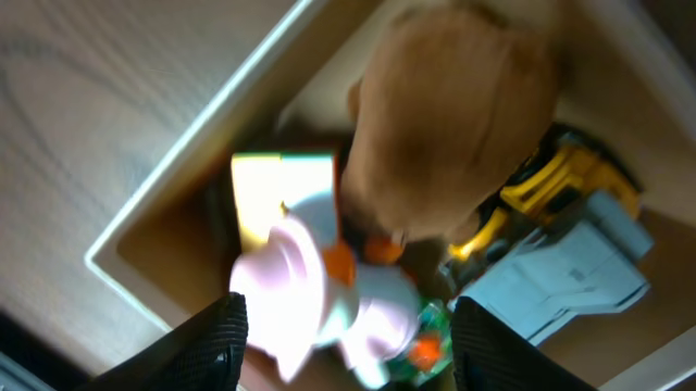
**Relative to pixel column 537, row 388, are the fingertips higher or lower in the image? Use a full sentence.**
The fingertips are higher in the image.

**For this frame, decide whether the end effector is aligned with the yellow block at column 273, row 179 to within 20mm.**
no

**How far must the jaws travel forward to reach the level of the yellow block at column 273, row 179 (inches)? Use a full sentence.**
The remaining forward travel before the fingers are even with the yellow block at column 273, row 179 is 3.4in.

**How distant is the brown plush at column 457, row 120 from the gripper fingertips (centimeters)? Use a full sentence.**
Right now, the brown plush at column 457, row 120 is 8.0cm from the gripper tips.

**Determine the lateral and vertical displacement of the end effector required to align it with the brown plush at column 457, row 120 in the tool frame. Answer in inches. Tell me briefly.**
It's 1.6in right and 1.7in up in the gripper's frame.

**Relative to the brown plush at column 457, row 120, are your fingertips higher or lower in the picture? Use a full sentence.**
The fingertips are lower in the picture.

